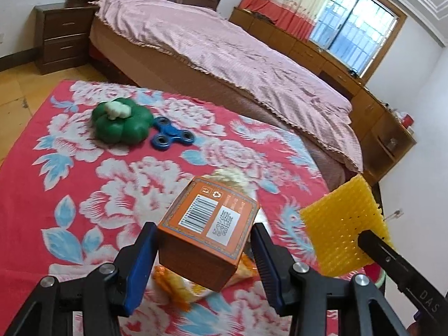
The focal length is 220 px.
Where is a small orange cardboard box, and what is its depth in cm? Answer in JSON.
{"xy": [204, 231], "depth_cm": 10.4}
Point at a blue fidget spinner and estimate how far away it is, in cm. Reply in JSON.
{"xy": [169, 133], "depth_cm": 31.7}
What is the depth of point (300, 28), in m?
2.502
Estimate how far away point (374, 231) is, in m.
0.145
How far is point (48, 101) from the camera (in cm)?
27.6
